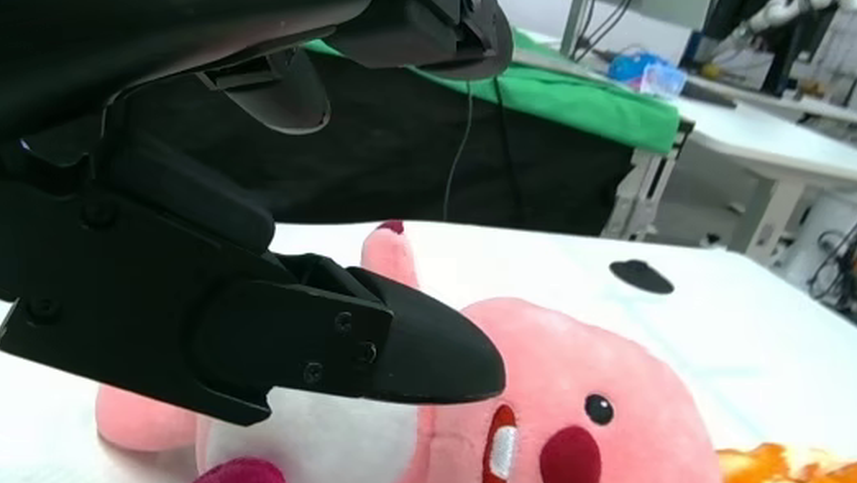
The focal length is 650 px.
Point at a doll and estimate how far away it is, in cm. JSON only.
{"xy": [575, 459], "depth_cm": 20.0}
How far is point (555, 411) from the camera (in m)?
0.209
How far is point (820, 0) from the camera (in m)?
2.140
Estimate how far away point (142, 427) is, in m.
0.268
